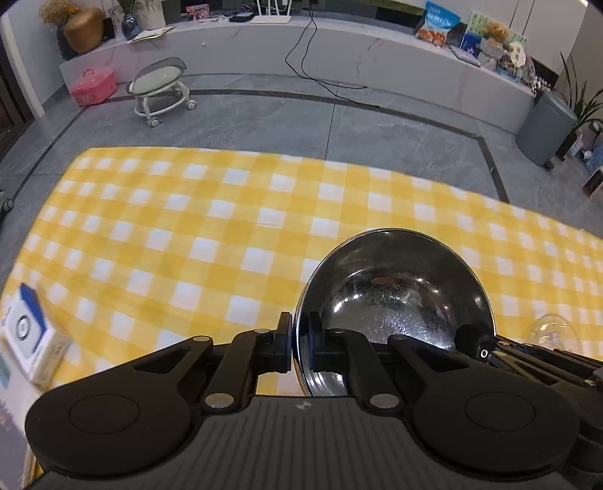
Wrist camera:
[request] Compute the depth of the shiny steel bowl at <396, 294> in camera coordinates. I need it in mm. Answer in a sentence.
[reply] The camera is separated from the shiny steel bowl at <396, 294> by 183 mm.
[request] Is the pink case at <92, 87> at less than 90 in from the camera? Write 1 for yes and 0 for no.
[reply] 1
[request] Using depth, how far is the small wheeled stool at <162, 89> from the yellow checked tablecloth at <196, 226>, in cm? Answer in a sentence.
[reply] The real-world distance between the small wheeled stool at <162, 89> and the yellow checked tablecloth at <196, 226> is approximately 106.2 cm.
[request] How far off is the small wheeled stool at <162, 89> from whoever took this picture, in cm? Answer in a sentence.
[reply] The small wheeled stool at <162, 89> is at a depth of 97.0 cm.
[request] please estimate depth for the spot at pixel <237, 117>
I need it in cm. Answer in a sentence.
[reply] From where the picture was taken, the spot at pixel <237, 117> is about 109.4 cm away.
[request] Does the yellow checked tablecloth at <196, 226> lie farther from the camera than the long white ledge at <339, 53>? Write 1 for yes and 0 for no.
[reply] 0
